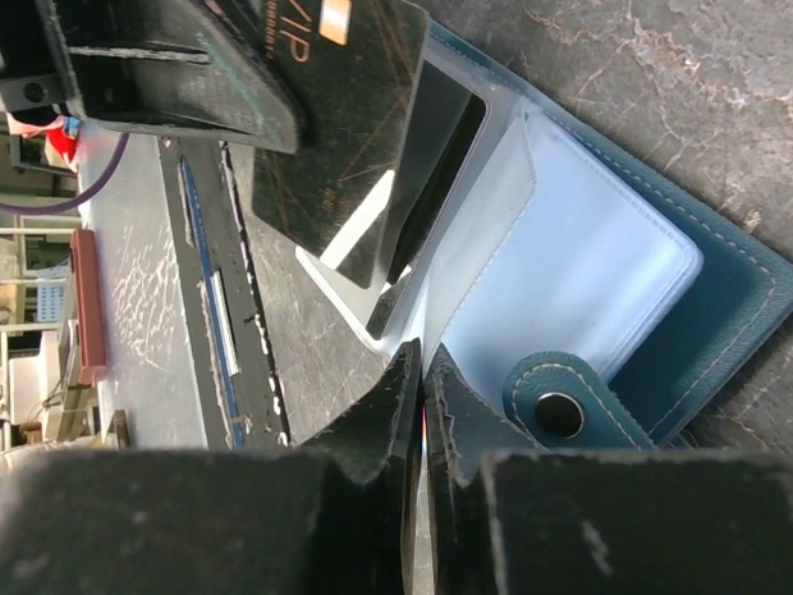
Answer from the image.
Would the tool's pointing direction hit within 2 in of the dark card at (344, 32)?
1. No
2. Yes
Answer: 1.
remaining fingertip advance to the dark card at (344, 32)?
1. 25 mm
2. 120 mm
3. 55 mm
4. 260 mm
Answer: 3.
